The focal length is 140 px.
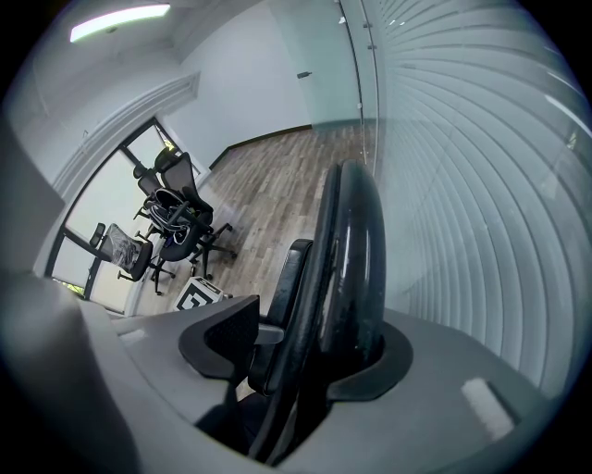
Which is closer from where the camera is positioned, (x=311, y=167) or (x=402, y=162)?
(x=402, y=162)

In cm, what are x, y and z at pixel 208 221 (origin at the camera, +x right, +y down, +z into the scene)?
(-77.1, -9.4, 105.3)

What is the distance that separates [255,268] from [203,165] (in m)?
2.794

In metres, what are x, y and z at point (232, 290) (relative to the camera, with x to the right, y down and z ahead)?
(-0.572, 0.488, 1.069)

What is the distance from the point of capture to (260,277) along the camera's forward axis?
1066 millimetres

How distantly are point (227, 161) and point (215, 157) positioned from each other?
44.1cm

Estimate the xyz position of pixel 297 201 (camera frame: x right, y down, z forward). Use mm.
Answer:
(-25, -314, 1361)

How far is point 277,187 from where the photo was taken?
5.128 ft

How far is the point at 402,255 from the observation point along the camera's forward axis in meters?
0.344

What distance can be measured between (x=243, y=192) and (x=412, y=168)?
71.56 inches

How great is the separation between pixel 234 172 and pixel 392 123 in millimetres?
2364

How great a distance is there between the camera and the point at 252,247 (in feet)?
4.055

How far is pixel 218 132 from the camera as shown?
2.422 m

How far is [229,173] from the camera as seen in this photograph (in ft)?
7.096

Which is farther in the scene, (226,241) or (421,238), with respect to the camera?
(226,241)

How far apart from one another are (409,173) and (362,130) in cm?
216.0

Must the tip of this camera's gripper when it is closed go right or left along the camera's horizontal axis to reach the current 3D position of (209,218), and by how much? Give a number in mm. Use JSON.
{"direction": "left", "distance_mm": 770}

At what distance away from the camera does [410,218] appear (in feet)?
0.976

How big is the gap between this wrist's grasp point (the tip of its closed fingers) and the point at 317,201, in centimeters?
124.3

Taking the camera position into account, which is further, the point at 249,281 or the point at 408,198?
the point at 249,281

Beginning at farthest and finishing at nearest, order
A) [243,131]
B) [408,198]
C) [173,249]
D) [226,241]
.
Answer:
[243,131]
[226,241]
[173,249]
[408,198]

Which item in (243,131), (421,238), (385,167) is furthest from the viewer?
(243,131)

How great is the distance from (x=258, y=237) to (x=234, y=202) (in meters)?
0.749

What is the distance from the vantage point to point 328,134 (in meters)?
1.907

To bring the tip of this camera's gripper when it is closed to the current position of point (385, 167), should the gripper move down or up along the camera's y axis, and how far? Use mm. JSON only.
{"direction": "up", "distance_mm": 358}

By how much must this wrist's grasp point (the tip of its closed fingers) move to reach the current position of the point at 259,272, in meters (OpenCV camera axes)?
(-0.323, 0.272, 0.982)

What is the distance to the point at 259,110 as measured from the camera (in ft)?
6.435
